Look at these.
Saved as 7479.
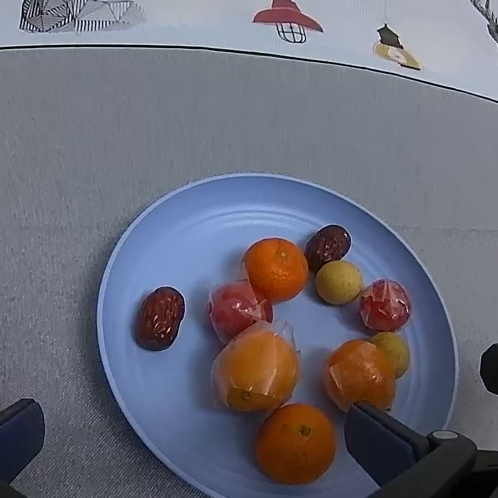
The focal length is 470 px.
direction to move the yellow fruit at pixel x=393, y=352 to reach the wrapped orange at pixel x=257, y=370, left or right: left
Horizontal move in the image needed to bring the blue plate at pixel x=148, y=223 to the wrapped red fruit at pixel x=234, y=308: right.
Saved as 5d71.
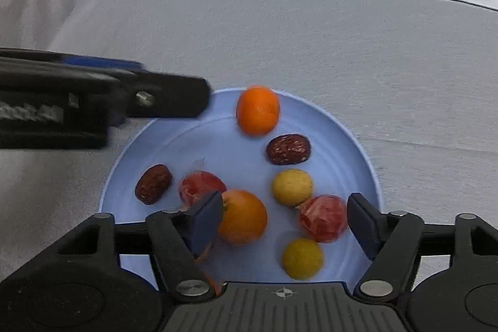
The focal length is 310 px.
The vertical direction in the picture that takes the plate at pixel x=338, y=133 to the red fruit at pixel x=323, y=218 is down.
